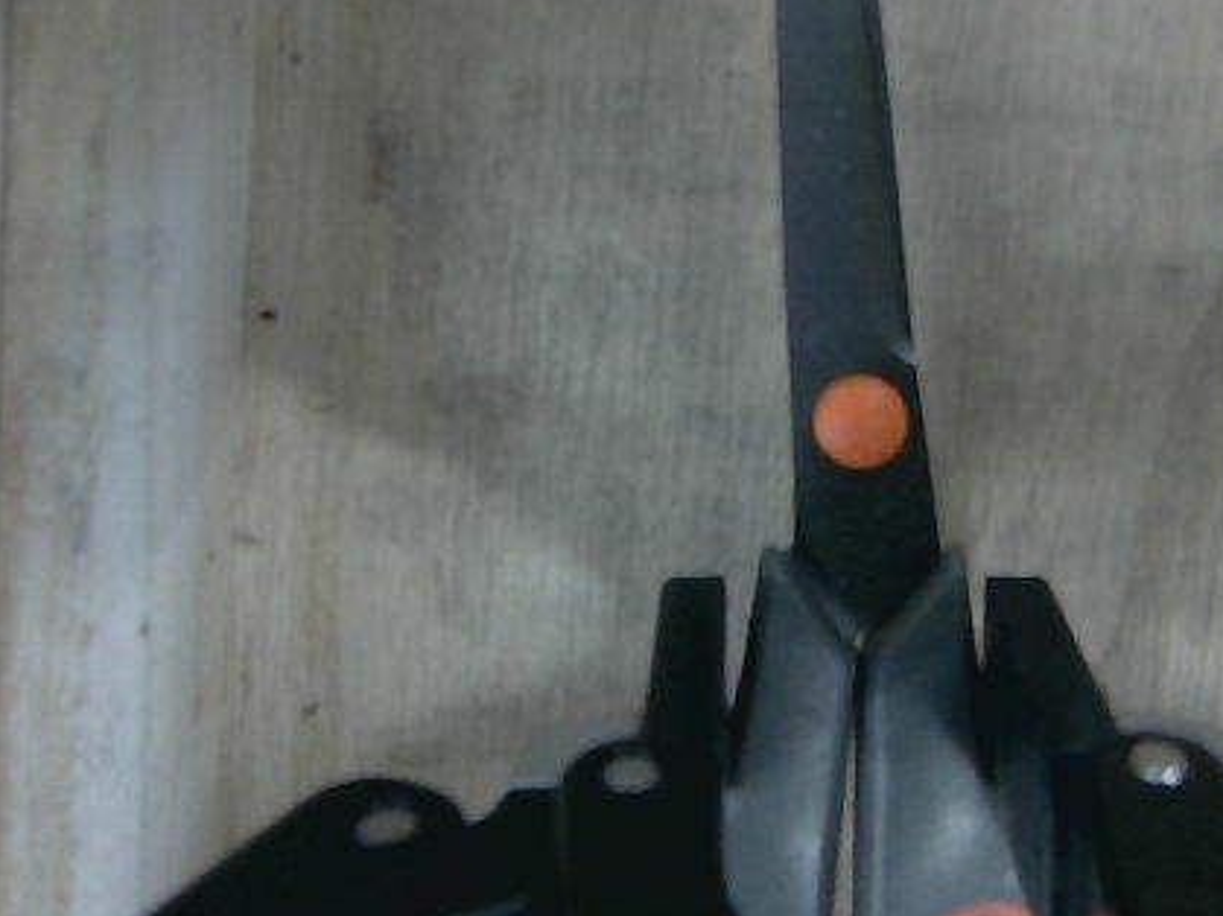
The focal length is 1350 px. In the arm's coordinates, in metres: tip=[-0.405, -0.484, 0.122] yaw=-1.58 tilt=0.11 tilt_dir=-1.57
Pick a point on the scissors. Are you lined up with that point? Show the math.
Scissors: at (836, 153)
Going straight down, the gripper lands at: (853, 756)
Offset right in the picture ≈ -0.003 m
Offset up in the picture ≈ 0.071 m
Picture right, in the arm's axes = (cos(yaw), sin(yaw)) = (cos(-1.58), sin(-1.58)) = (-0.009, -1.000)
Picture up, in the arm's axes = (-sin(yaw), cos(yaw)) = (1.000, -0.009)
Move = offset right × picture right + offset up × picture up = -0.003 × (-0.009, -1.000) + 0.071 × (1.000, -0.009) = (0.071, 0.002) m
New position = tip + move = (-0.405, -0.484) + (0.071, 0.002) = (-0.334, -0.482) m
Distance to move = √(0.071² + 0.002²) = 0.071 m
Lined up (within 0.02 m)? 0.071 ≥ 0.02, so no
